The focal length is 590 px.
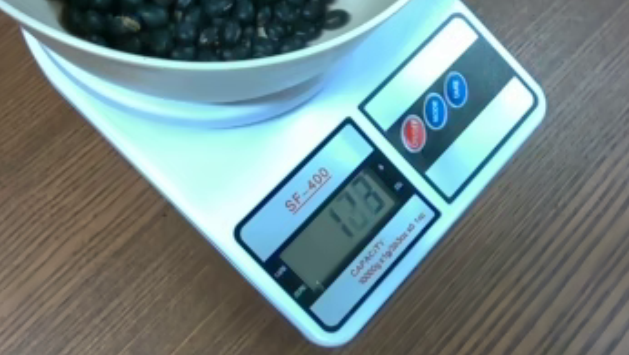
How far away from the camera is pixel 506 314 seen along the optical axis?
0.257 metres

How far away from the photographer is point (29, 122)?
0.244 m

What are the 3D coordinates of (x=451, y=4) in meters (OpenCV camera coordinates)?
(0.061, -0.076, 0.265)

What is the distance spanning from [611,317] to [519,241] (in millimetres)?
55

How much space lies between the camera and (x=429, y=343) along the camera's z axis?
0.248m

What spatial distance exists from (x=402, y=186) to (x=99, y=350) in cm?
13.7

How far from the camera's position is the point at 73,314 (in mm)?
228

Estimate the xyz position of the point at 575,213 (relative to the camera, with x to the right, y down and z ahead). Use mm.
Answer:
(122, 17, 275)

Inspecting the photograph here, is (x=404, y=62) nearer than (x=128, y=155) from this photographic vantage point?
No

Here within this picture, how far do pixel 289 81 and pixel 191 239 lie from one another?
0.096 metres

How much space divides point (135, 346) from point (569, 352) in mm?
185

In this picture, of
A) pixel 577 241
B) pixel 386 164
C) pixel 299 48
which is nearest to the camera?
pixel 299 48

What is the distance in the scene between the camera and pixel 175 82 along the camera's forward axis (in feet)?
0.519

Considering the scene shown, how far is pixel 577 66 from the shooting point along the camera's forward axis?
11.63 inches

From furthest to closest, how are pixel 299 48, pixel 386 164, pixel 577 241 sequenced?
pixel 577 241 → pixel 386 164 → pixel 299 48

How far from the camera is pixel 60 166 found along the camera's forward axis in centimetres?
24.1

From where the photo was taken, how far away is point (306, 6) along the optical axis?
224mm

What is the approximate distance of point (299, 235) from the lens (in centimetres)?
23.0

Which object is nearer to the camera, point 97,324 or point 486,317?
point 97,324

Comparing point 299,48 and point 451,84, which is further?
point 451,84

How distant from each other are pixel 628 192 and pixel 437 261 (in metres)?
0.104

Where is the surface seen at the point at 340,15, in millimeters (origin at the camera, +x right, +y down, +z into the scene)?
(10, -61, 224)

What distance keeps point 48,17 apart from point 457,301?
195mm
